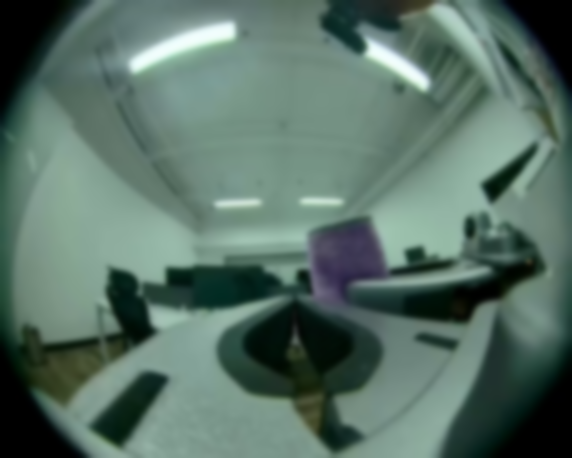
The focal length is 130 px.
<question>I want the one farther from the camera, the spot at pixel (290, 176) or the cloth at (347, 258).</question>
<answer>the spot at pixel (290, 176)</answer>
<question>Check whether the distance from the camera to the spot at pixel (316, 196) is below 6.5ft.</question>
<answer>nope</answer>
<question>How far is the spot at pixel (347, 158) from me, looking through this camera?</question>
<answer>9.4ft</answer>
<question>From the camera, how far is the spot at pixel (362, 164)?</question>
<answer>9.8ft</answer>
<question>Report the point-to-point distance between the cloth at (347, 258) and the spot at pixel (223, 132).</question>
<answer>9.9ft</answer>
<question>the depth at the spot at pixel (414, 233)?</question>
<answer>7.5ft</answer>
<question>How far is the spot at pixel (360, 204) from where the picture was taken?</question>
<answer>12.5ft</answer>
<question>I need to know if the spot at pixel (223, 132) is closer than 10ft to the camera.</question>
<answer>yep</answer>
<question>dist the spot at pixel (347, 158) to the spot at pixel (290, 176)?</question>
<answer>4.7ft</answer>
